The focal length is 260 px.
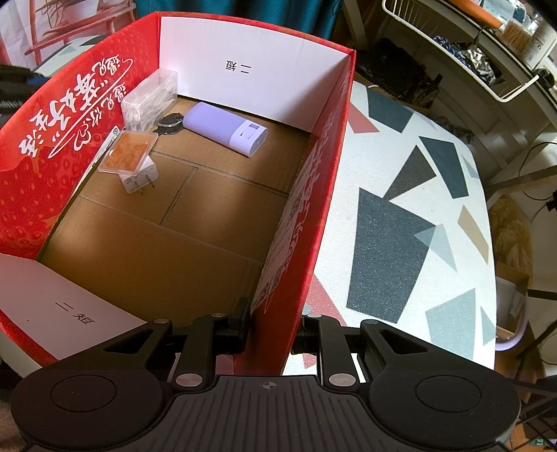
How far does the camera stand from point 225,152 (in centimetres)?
25.4

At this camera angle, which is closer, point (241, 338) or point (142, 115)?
point (241, 338)

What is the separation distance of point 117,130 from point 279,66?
0.18 metres

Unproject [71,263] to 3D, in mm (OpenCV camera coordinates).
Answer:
(-174, 18, 187)

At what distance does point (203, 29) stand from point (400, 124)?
0.33 m

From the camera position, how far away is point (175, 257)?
0.21m

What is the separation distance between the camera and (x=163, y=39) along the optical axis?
207mm

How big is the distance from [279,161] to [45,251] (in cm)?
25.6

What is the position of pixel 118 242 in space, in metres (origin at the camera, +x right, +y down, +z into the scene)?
(-0.128, -0.001, 0.202)

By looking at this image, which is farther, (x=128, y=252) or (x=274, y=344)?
(x=128, y=252)

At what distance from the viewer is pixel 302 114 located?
258 mm

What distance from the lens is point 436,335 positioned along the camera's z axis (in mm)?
223

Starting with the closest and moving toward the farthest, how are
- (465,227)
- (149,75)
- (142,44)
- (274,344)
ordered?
(274,344) < (142,44) < (149,75) < (465,227)

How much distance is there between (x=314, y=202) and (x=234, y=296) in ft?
0.39

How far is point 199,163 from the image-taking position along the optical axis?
0.804 ft

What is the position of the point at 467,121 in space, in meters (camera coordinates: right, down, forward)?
(0.780, -0.469, 0.690)

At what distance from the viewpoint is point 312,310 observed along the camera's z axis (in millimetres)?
215

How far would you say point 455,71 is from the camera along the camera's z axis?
1.960ft

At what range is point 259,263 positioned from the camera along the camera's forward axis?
215 millimetres

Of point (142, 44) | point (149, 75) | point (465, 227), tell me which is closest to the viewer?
point (142, 44)

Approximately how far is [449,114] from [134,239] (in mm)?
1086

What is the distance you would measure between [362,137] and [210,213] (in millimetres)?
235

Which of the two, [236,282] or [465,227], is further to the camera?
[465,227]
